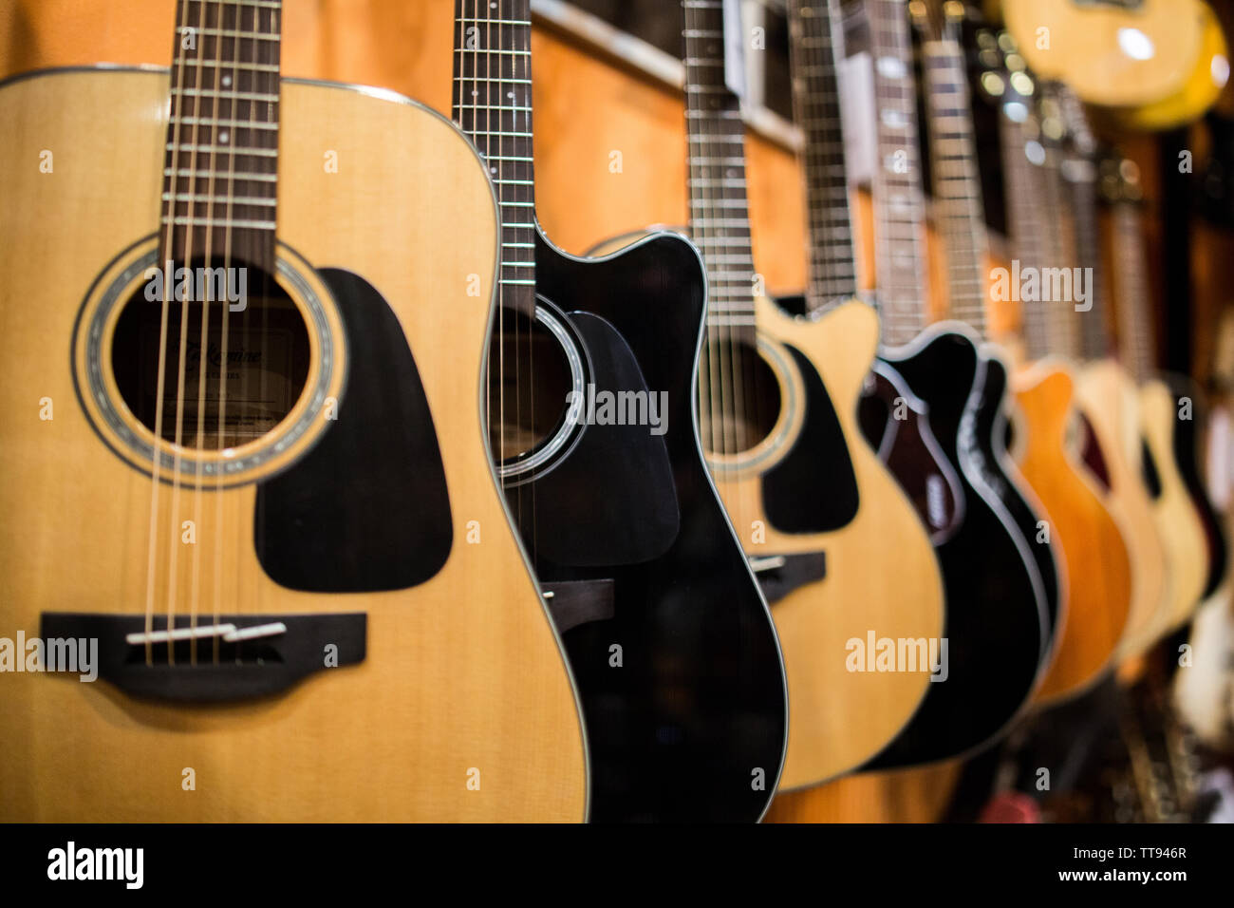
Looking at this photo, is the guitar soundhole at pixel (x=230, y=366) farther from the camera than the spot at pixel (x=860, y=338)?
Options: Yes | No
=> No
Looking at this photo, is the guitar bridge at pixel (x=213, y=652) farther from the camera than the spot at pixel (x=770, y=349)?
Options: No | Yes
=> No
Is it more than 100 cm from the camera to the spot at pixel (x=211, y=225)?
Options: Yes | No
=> No
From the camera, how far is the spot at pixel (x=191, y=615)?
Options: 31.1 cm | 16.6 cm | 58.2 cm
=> 58.2 cm
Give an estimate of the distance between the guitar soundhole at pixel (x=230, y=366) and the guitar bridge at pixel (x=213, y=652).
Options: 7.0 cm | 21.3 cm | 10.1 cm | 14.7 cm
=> 14.7 cm
